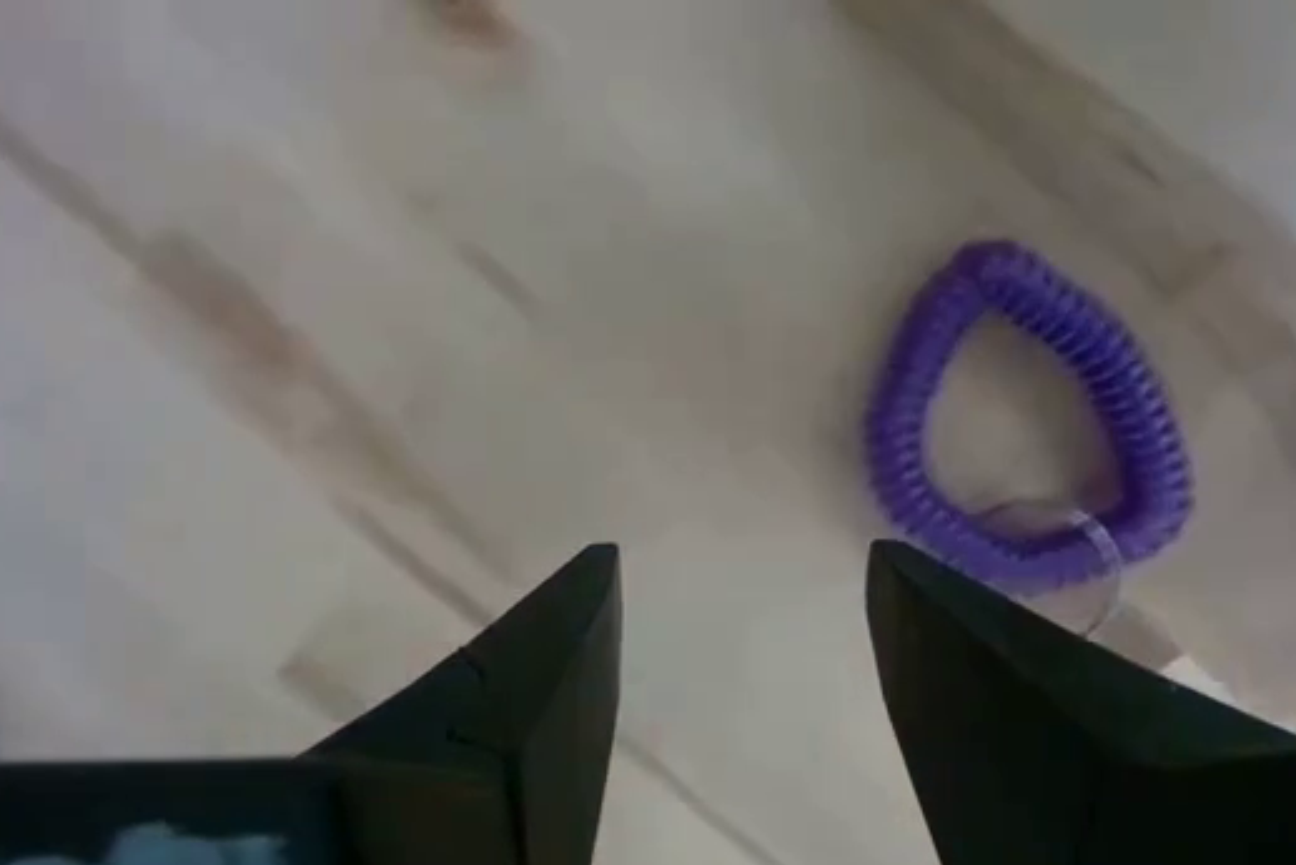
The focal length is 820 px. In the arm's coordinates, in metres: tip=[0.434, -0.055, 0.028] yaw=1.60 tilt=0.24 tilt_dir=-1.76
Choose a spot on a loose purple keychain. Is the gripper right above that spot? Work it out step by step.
Loose purple keychain: pixel (1026, 412)
Spot straight below the gripper: (788, 505)
Offset right in the picture ≈ 0.037 m
Offset up in the picture ≈ 0.018 m
Picture right, in the arm's axes = (cos(yaw), sin(yaw)) = (cos(1.60), sin(1.60)) = (-0.029, 1.000)
Picture up, in the arm's axes = (-sin(yaw), cos(yaw)) = (-1.000, -0.029)
Move = offset right · picture right + offset up · picture up = 0.037 · (-0.029, 1.000) + 0.018 · (-1.000, -0.029) = (-0.019, 0.036) m
New position = tip + move = (0.434, -0.055) + (-0.019, 0.036) = (0.415, -0.019) m
Length of the move = √((-0.019)² + 0.036²) = 0.041 m
Lined up (within 0.02 m)? 0.041 ≥ 0.02, so no
